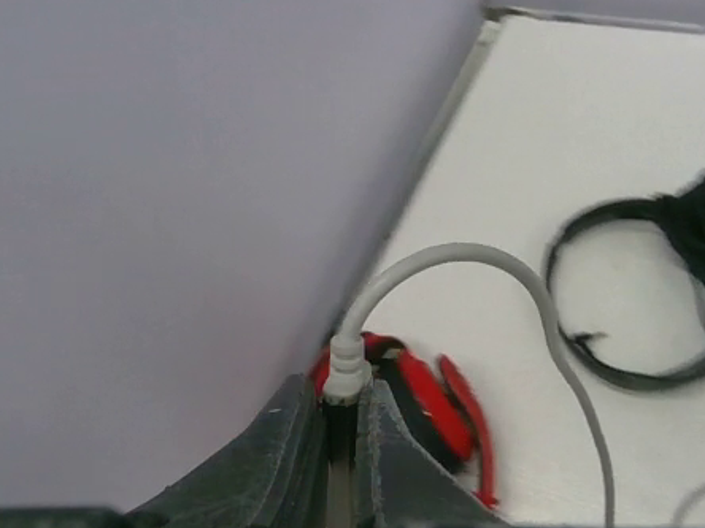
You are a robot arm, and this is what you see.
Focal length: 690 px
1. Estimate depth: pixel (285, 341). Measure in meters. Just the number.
0.585
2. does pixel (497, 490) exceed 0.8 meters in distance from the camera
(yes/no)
No
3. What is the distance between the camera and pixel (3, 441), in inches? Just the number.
14.8
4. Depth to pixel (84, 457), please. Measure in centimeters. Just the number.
42.9
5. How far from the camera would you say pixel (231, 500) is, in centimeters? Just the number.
8.0
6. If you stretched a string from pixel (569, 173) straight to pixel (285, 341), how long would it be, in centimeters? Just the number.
28.6
